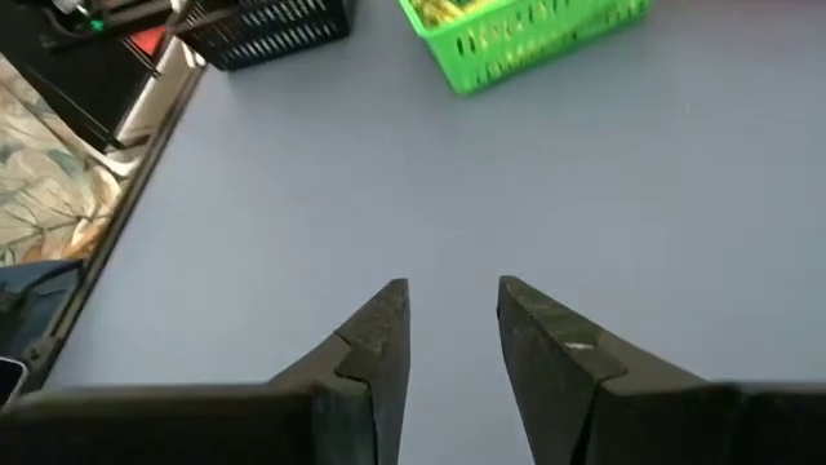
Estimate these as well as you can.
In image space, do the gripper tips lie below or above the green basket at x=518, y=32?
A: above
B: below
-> B
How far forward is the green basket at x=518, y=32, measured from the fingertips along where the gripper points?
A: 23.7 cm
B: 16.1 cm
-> B
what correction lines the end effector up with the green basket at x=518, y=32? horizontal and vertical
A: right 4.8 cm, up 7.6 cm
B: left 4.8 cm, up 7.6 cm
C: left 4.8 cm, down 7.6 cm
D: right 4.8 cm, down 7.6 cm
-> A
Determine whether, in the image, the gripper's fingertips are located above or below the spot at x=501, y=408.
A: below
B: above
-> B
